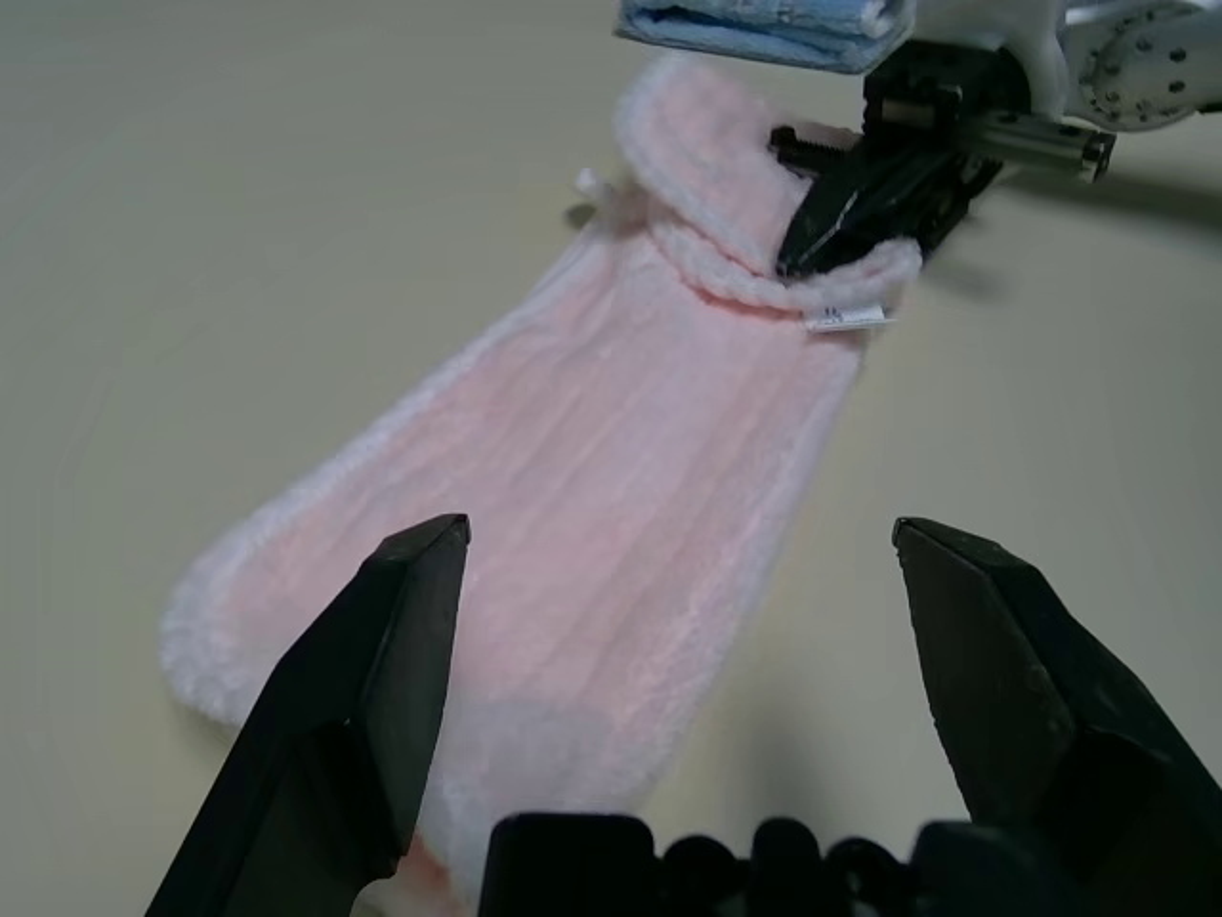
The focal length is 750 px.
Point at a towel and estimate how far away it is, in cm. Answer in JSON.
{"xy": [842, 37], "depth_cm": 44.6}
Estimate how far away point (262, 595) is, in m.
0.195
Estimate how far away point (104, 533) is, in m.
0.211
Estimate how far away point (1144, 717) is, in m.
0.074
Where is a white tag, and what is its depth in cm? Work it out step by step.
Location: (825, 319)
Edge pixels: (804, 320), (886, 316)
Size in the image = sqrt((886 - 804)^2 + (320 - 316)^2) = 82 px
Actual size ≈ 3.0 cm
Depth = focal length * actual size / size in the image = 750 * 3.0 / 82 = 27.4 cm
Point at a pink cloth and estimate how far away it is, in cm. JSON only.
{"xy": [625, 438], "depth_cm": 22.6}
